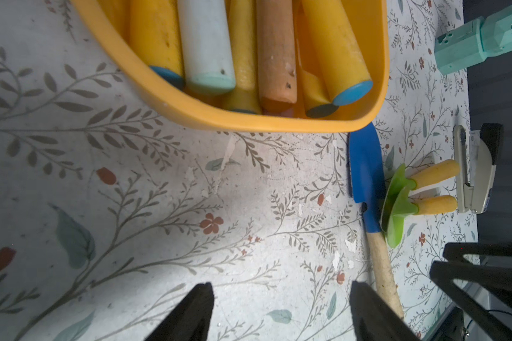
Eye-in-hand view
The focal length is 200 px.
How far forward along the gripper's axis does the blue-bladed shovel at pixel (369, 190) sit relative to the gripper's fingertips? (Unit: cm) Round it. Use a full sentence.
The approach-axis offset between the TCP and the blue-bladed shovel at pixel (369, 190) is 13 cm.
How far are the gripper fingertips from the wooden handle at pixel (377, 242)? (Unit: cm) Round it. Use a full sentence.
The gap from the gripper tips to the wooden handle at pixel (377, 242) is around 15 cm.
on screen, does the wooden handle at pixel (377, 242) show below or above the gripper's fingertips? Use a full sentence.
The wooden handle at pixel (377, 242) appears above the gripper's fingertips in the picture.
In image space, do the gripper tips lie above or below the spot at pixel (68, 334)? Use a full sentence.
The gripper tips appear above the spot at pixel (68, 334) in the shot.
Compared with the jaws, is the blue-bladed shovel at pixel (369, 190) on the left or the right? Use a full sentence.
The blue-bladed shovel at pixel (369, 190) is positioned to the gripper's right.
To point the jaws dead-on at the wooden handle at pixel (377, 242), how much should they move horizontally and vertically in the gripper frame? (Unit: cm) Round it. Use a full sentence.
The alignment correction needed for the wooden handle at pixel (377, 242) in the end effector's frame is 10 cm to the right and 6 cm down.
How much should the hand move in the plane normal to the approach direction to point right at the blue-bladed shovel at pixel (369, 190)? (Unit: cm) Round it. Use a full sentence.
The in-plane displacement from the gripper axis to the blue-bladed shovel at pixel (369, 190) amounts to 10 cm to the right and 2 cm down.
